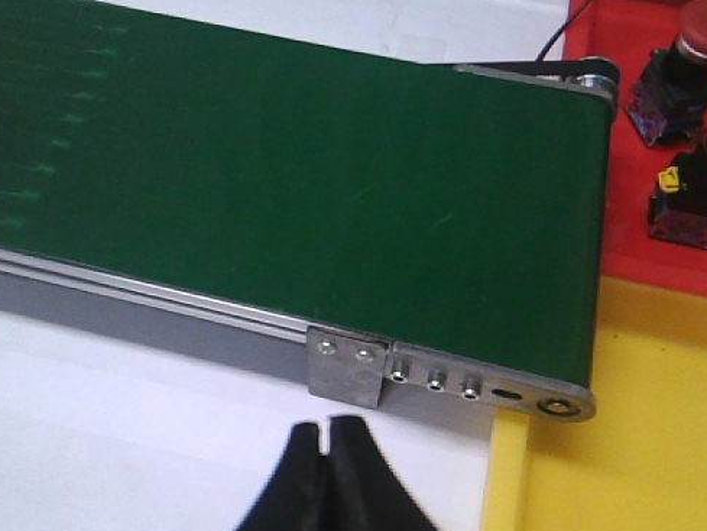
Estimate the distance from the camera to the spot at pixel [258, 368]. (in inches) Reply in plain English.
The spot at pixel [258, 368] is at a depth of 13.6 inches.
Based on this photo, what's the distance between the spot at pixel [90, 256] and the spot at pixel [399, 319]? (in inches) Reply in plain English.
The vector from the spot at pixel [90, 256] to the spot at pixel [399, 319] has a length of 5.1 inches.
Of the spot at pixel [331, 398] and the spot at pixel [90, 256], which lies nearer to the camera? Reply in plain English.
Between the spot at pixel [331, 398] and the spot at pixel [90, 256], the one closer to the camera is the spot at pixel [90, 256].
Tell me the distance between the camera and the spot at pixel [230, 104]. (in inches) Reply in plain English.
The photo places the spot at pixel [230, 104] at a depth of 13.2 inches.
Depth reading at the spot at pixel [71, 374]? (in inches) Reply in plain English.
In camera coordinates, the spot at pixel [71, 374] has a depth of 13.4 inches.
